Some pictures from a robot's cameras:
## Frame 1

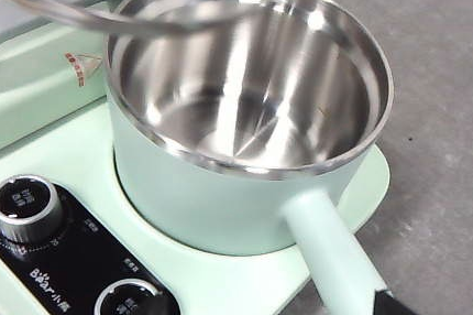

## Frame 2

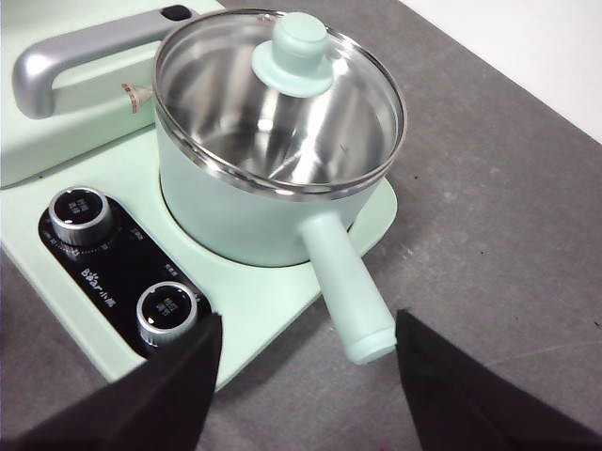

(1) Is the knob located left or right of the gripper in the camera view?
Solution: left
